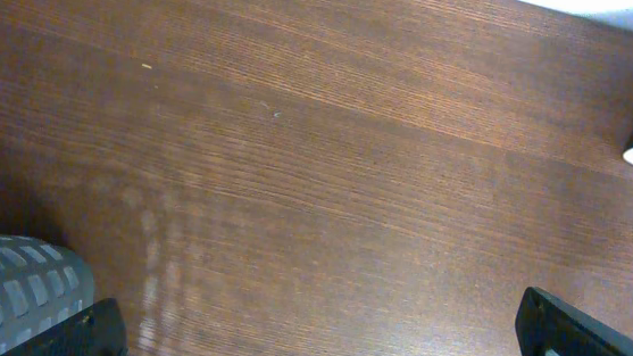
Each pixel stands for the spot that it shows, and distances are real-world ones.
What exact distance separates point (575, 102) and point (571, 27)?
7.7cm

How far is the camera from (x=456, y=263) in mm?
355

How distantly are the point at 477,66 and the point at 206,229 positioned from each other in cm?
30.7

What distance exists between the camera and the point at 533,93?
0.371 meters

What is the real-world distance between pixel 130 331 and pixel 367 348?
0.220 meters

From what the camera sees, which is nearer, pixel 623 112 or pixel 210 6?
pixel 210 6

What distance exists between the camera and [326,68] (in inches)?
14.05

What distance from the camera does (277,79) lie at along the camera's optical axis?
0.353 metres

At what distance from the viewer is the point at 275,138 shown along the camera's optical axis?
0.349 metres

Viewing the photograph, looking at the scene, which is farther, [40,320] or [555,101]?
[555,101]

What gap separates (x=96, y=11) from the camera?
0.344 m

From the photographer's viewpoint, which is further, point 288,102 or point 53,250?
point 288,102

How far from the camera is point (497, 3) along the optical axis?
14.70 inches

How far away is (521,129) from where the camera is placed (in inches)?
14.49

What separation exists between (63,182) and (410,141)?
1.071 feet

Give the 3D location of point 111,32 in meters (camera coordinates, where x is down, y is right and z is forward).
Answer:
(-0.136, -0.191, 0.344)

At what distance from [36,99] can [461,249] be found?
1.388 feet

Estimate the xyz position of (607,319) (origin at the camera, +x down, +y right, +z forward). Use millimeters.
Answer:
(140, 290, 363)

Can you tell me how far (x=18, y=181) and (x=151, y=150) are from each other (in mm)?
122

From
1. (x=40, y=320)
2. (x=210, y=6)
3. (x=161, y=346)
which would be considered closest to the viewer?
(x=40, y=320)

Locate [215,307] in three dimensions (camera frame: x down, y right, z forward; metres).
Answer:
(0.120, -0.094, 0.336)

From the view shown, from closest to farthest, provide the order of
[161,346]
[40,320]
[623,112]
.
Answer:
1. [40,320]
2. [161,346]
3. [623,112]

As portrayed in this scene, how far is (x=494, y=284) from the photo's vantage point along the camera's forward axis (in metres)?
0.357
